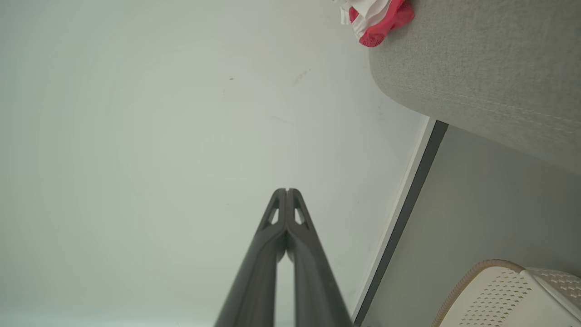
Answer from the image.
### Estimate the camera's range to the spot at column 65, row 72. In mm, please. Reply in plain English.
Roughly 498 millimeters from the viewpoint.

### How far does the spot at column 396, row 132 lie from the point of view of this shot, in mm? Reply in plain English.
It's roughly 610 millimeters from the lens.

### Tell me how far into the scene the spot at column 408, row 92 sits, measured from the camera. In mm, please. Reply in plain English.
The depth is 304 millimeters.

